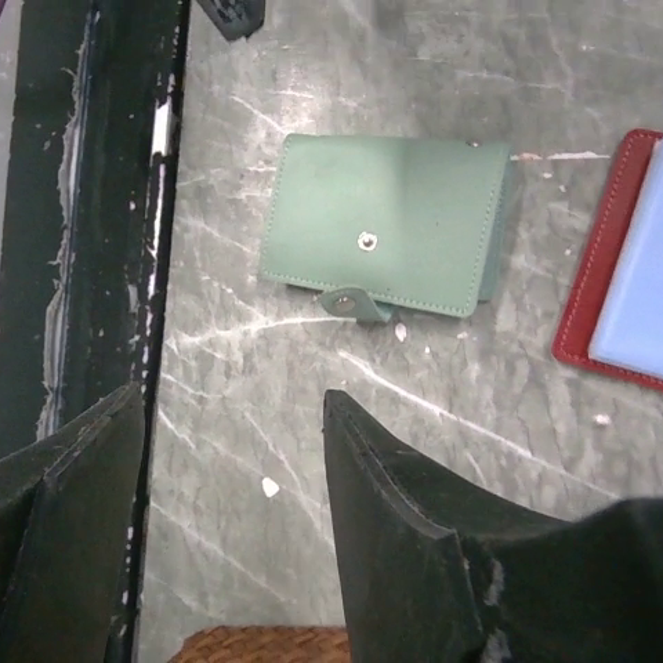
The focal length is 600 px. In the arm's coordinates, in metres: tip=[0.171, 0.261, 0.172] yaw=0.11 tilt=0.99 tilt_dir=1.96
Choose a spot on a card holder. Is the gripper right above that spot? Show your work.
Card holder: pixel (381, 238)
Spot straight below the gripper: (370, 385)
Gap right in the image: about 0.012 m
Gap up in the image: about 0.068 m
Image right, in the arm's axes = (cos(yaw), sin(yaw)) = (cos(0.11), sin(0.11)) = (0.994, 0.110)
Image up, in the arm's axes = (-sin(yaw), cos(yaw)) = (-0.110, 0.994)
Move = gap right * image right + gap up * image up = 0.012 * (0.994, 0.110) + 0.068 * (-0.110, 0.994) = (0.004, 0.069) m
New position = tip + move = (0.171, 0.261) + (0.004, 0.069) = (0.175, 0.330) m
Length of the move = sqrt(0.004^2 + 0.069^2) = 0.069 m
Lined up (within 0.02 m)? 0.069 >= 0.02, so no
